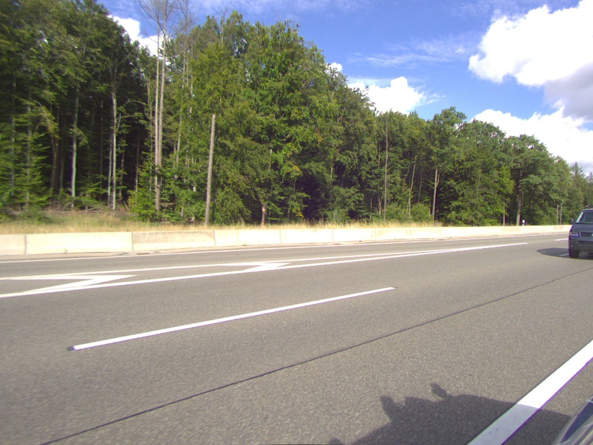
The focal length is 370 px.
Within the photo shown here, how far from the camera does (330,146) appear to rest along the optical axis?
59897mm

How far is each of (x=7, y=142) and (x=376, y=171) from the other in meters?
57.5

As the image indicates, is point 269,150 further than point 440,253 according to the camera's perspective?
Yes

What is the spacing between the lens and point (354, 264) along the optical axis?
37.8 ft

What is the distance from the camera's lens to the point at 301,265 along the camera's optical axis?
11339 mm

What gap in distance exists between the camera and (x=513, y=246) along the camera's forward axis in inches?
762

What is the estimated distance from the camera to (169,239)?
16.1m

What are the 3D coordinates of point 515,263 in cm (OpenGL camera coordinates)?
(733, -131, -1222)

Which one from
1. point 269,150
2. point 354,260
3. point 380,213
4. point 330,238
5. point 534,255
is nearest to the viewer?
point 354,260

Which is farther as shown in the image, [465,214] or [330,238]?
[465,214]

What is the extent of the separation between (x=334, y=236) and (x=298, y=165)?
29.2 metres

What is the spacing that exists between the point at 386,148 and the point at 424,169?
37.5 feet

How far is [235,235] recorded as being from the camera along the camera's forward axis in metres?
17.7

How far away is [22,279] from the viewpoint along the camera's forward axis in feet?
27.7

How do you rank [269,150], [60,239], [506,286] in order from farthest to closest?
[269,150] > [60,239] > [506,286]

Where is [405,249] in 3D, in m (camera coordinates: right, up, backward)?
(5.14, -1.22, -17.24)

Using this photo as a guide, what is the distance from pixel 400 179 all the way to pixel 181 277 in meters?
67.3

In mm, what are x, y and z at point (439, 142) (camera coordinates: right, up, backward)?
(26035, 13987, -66152)

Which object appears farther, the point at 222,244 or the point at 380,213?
the point at 380,213

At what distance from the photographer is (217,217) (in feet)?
123

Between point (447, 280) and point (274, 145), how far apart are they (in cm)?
4015

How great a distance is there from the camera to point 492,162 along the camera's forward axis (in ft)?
260

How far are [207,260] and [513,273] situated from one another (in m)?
9.07
